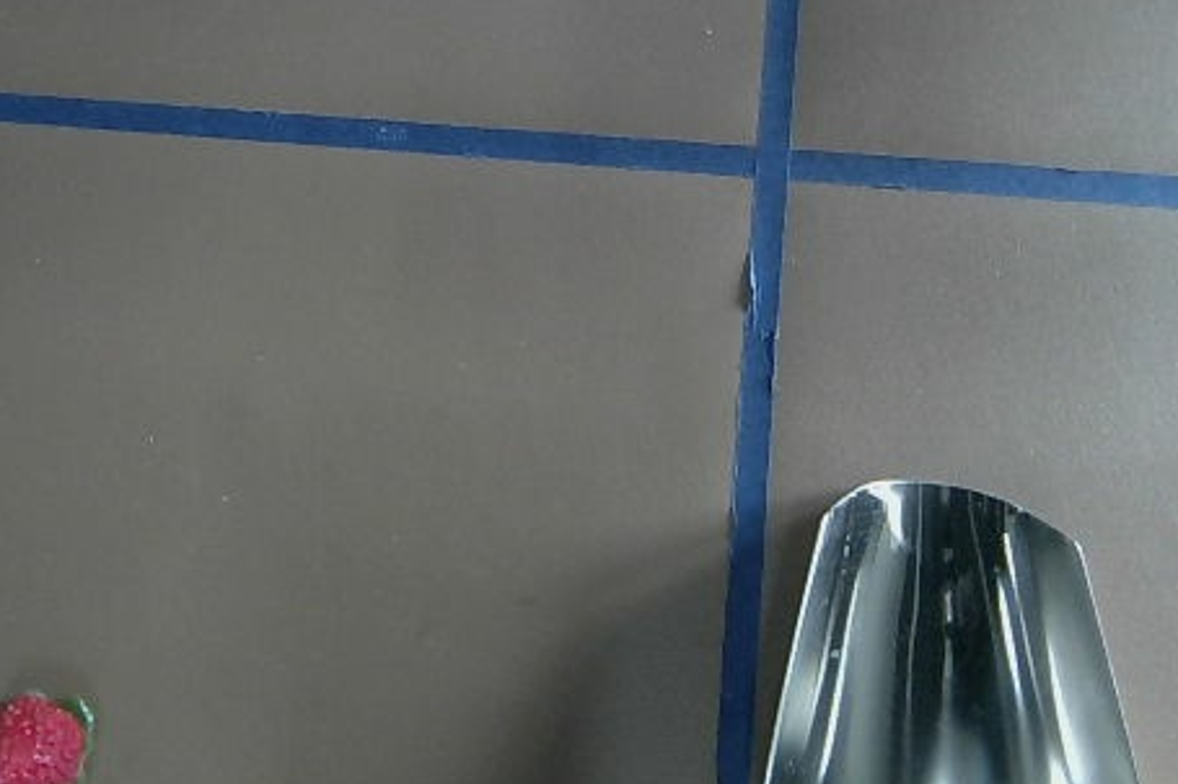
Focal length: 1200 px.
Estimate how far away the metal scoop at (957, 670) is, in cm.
31.4
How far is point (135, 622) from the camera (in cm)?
35.8
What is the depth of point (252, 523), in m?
0.36
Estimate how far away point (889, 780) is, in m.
0.31
